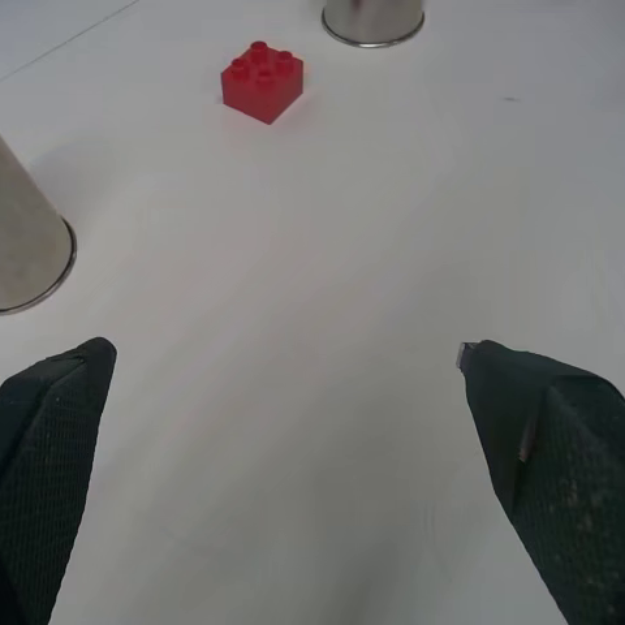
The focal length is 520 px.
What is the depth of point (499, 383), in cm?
8.5
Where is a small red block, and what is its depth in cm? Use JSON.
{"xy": [262, 81], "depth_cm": 27.4}
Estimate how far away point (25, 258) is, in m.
0.234
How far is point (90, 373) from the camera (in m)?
0.089
